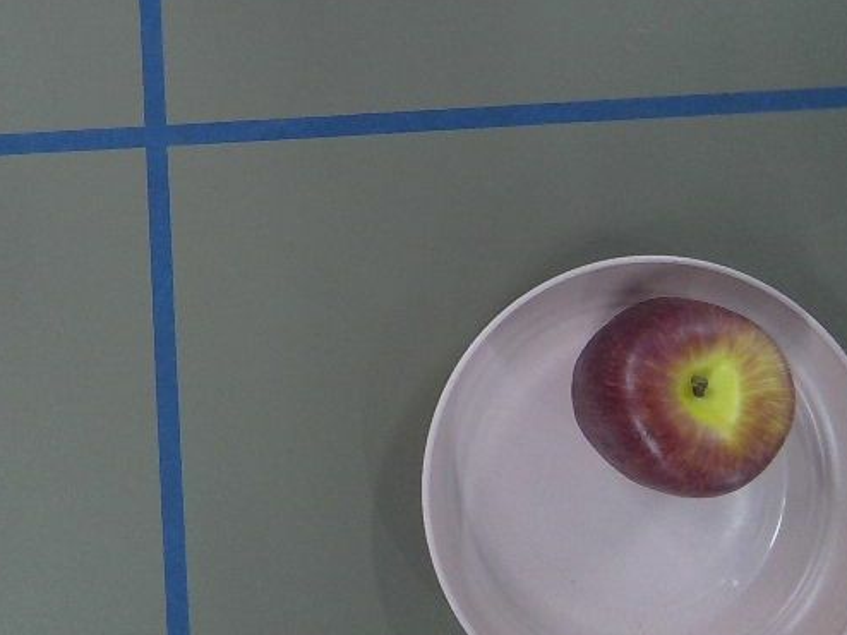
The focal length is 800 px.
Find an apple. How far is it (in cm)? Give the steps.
Location: (684, 397)
Edges: (630, 476), (738, 313)
Size in pixels = √((738 - 630)² + (476 - 313)²) = 196 px
Physical size ≈ 7.5 cm
Depth = focal length · physical size / size in pixels = 800 · 7.5 / 196 = 30.6 cm
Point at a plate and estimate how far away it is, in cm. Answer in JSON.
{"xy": [566, 563], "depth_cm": 35.5}
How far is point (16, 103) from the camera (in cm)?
37.9
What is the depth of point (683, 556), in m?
0.356
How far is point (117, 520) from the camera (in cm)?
36.6
